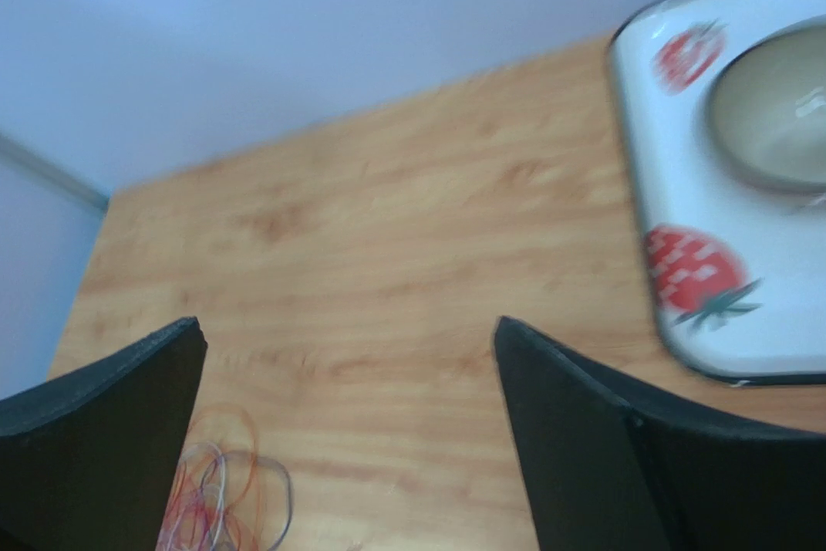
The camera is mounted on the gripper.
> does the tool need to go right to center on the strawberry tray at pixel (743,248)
Yes
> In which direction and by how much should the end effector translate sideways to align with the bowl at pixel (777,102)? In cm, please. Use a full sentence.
The left/right displacement of the bowl relative to the tool tip is 30.9 cm to the right.
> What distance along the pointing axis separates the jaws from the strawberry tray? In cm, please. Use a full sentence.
The forward offset of the strawberry tray from the gripper's fingertips along the tool axis is 16.1 cm.
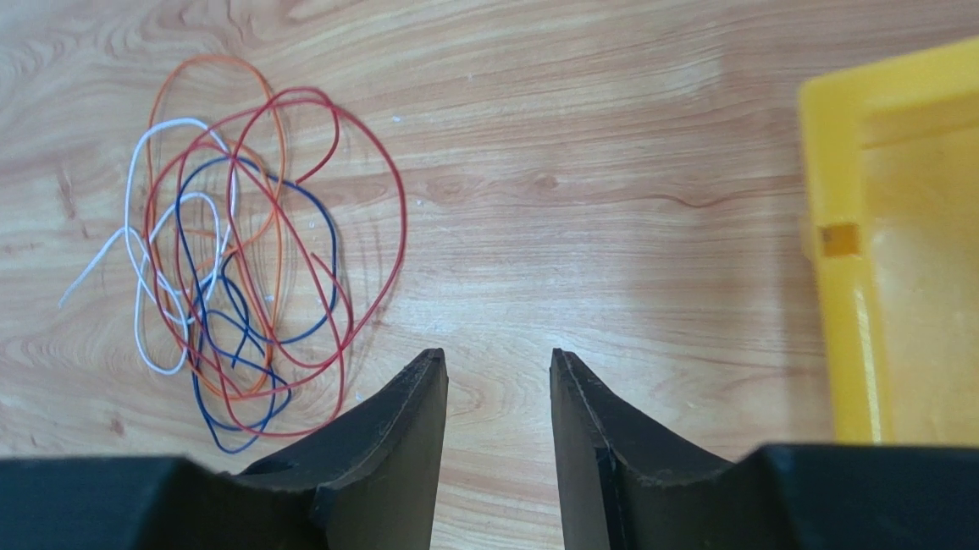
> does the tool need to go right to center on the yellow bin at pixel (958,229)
Yes
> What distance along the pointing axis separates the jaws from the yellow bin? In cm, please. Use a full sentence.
The forward offset of the yellow bin from the gripper's fingertips along the tool axis is 4.1 cm.
